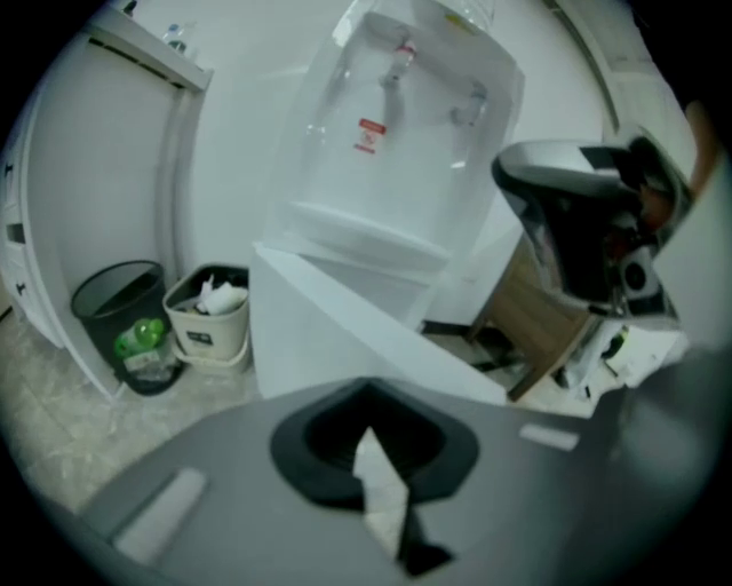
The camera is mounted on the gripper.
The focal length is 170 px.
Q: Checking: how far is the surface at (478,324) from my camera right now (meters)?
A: 0.869
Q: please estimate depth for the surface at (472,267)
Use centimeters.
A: 70.7
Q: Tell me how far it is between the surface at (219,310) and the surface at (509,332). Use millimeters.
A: 1096
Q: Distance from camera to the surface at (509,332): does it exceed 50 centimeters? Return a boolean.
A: true
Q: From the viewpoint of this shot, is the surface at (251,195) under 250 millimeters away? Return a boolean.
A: false
